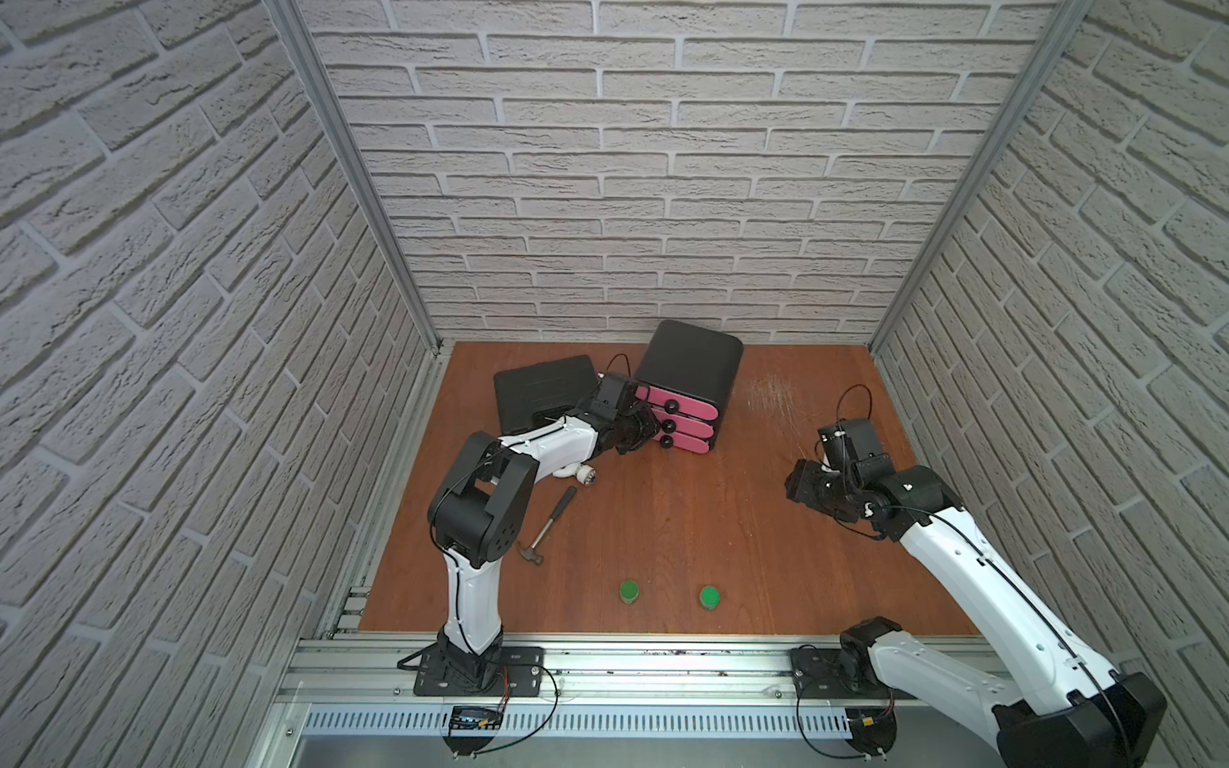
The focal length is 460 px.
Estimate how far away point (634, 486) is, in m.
0.976
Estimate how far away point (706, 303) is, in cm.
117.0
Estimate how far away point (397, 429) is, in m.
1.103
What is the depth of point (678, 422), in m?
0.943
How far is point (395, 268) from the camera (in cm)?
105.5
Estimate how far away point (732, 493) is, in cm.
96.3
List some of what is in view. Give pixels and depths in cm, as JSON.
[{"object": "black plastic tool case", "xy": [533, 387], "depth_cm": 107.0}, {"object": "white pipe fitting brass thread", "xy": [586, 473], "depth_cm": 94.8}]
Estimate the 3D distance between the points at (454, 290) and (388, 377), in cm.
25.9
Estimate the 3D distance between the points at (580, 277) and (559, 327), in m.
0.175
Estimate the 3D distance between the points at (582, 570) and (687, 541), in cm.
20.9
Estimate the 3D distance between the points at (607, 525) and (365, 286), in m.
0.700
